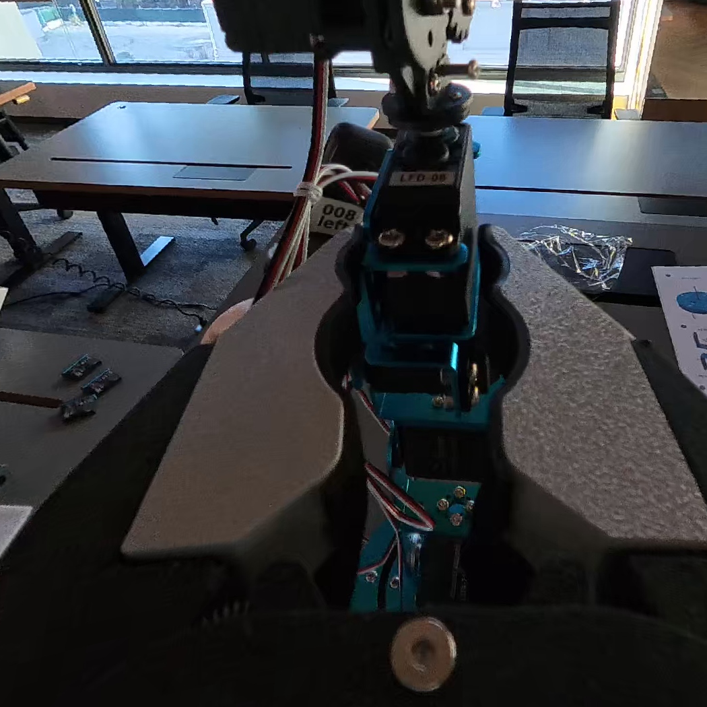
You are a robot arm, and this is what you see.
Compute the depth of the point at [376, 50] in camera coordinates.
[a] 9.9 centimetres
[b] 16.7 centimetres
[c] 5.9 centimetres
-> a
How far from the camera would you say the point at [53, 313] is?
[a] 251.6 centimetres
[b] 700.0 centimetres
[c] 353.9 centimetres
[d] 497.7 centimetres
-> a
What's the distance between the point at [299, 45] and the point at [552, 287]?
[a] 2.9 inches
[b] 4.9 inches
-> a
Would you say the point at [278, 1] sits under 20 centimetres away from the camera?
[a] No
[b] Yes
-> b
